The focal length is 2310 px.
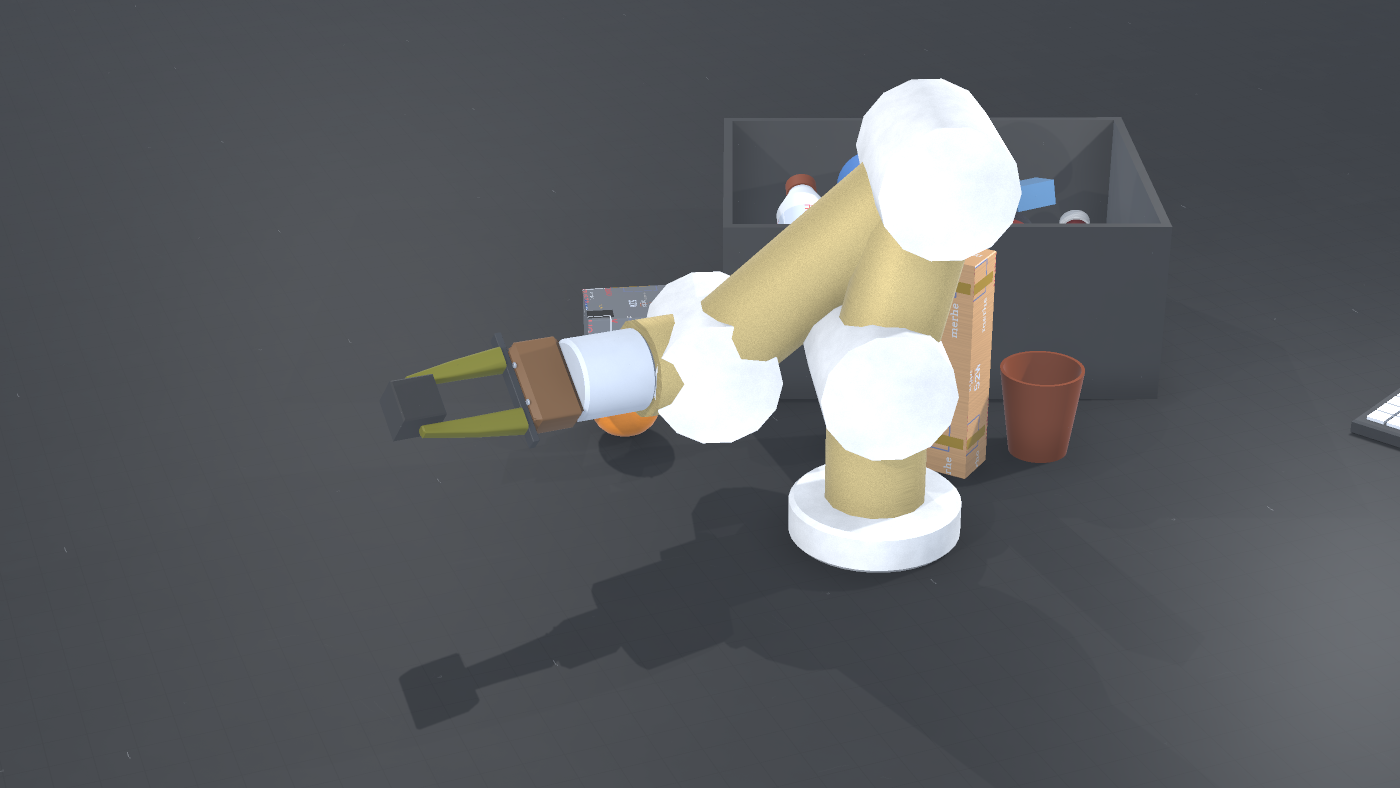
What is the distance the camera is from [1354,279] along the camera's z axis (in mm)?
2377

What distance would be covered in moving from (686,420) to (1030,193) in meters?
0.50

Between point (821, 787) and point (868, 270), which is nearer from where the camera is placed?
point (821, 787)

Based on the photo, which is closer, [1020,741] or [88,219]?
[1020,741]

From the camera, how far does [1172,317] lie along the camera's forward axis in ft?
7.52

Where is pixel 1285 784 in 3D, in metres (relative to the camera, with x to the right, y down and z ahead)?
(0.401, 0.267, 1.580)

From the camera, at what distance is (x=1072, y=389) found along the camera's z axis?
6.494ft

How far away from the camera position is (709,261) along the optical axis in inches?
95.79

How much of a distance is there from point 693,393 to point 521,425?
15.0cm

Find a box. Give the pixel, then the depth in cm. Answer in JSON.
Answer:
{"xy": [969, 368], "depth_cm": 194.0}

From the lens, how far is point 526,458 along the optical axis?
79.81 inches

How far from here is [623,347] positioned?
73.87 inches

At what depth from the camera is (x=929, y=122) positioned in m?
1.71

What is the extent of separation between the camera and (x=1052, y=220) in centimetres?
236.3

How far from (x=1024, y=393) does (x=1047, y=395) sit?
0.02m

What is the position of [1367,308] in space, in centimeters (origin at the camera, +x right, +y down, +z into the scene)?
(66.8, -8.6, 231.0)

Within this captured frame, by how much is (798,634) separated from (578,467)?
1.089ft

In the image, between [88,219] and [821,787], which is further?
[88,219]
